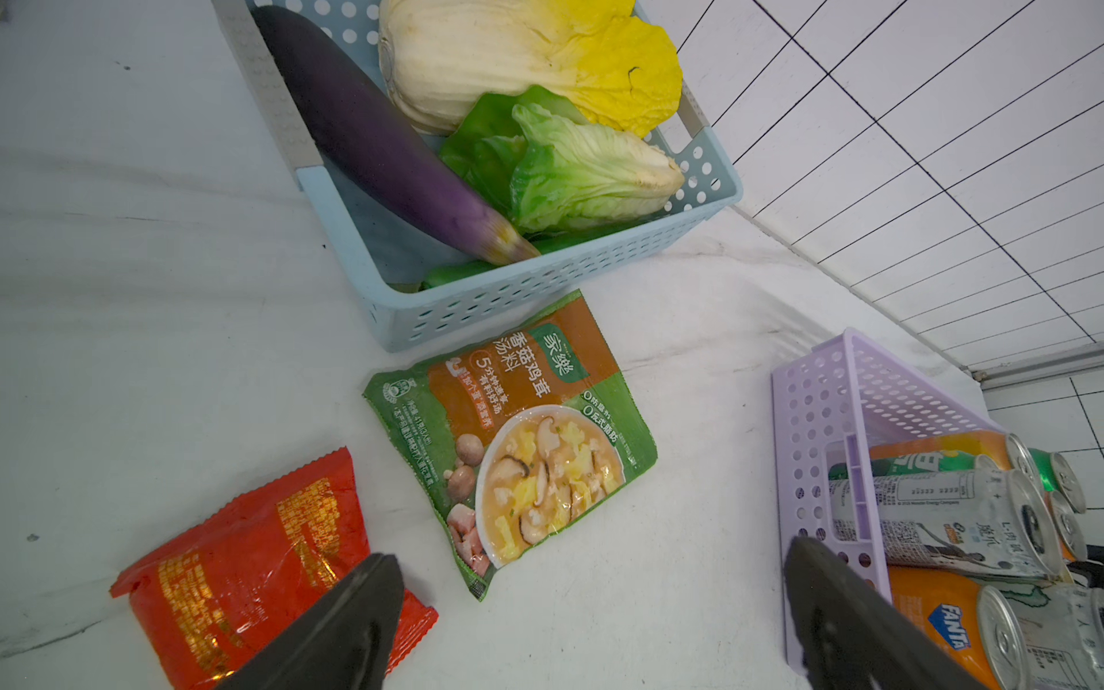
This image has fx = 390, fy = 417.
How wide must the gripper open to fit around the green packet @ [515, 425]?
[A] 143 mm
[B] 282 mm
[A] 143 mm

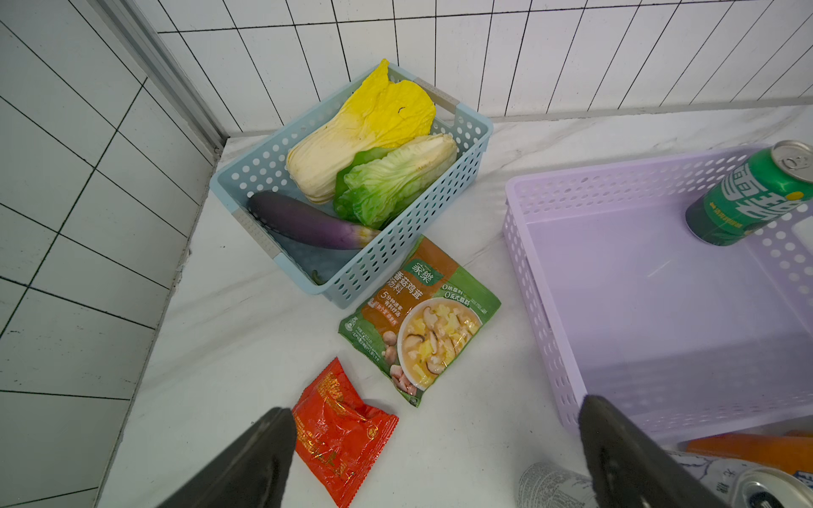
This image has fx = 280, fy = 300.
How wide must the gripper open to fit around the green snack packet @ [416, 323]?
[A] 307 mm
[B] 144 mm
[B] 144 mm

